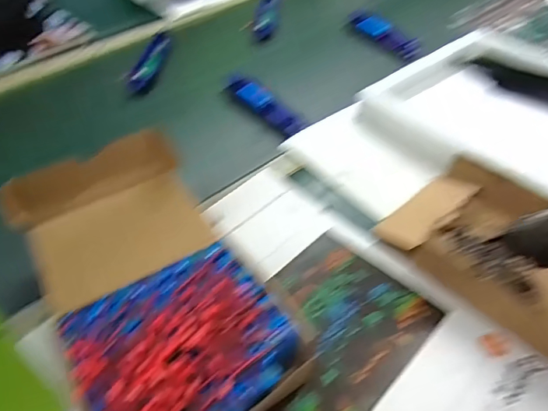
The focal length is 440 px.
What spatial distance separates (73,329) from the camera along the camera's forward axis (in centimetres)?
33.6

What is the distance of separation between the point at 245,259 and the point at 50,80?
0.422 meters

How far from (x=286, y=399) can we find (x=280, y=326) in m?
0.065

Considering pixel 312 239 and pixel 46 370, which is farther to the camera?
pixel 312 239

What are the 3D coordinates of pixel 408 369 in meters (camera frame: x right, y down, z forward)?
(0.114, 0.139, 0.385)

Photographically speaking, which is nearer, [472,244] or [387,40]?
[472,244]

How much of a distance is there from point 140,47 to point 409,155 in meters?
0.468

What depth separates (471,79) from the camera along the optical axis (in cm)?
65.6

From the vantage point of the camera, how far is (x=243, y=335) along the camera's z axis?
33.7 cm

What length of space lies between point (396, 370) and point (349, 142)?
0.986 feet

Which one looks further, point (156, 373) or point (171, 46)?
point (171, 46)

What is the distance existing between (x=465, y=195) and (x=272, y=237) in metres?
0.216

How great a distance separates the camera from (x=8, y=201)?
400 millimetres

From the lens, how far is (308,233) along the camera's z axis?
48.5 cm

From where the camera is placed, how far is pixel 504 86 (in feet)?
2.151

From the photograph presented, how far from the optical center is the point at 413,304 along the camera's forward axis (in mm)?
429

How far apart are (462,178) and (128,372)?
0.405m

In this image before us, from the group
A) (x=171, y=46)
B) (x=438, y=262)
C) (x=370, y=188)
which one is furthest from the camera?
(x=171, y=46)

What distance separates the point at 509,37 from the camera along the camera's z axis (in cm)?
67.6

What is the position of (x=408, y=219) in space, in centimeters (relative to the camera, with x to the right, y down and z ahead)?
(14.4, 1.6, 48.9)

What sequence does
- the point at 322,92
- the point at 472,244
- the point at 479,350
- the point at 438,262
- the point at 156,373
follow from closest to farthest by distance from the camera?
the point at 156,373 < the point at 479,350 < the point at 438,262 < the point at 472,244 < the point at 322,92

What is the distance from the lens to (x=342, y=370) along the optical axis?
1.267 feet

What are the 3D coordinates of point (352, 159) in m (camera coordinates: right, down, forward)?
(0.099, -0.059, 0.574)
